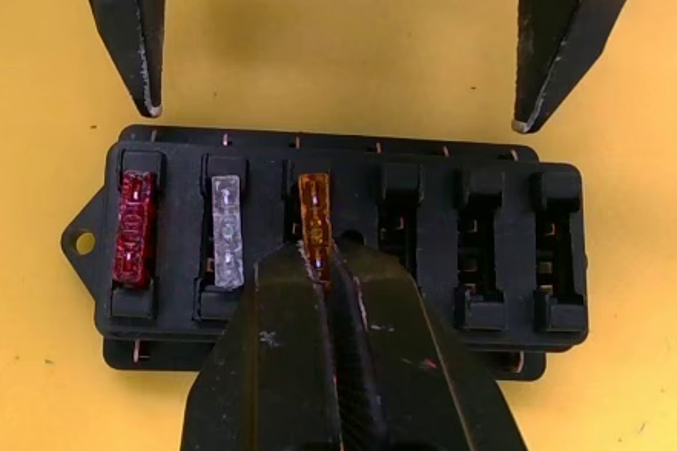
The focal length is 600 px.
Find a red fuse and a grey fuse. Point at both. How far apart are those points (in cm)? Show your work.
Red fuse: pixel (135, 209), depth ≈ 10.1 cm
Grey fuse: pixel (227, 240), depth ≈ 10.1 cm
Offset in the image plane ≈ 1.6 cm
Depth offset = 10.1 − 10.1 = 0.0 cm
Distance = √(offset in the image plane² + depth offset²) = √(1.6² + 0.0²) = 1.6 cm
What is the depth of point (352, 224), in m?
0.107
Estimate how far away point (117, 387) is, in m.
0.122
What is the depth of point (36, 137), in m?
0.129
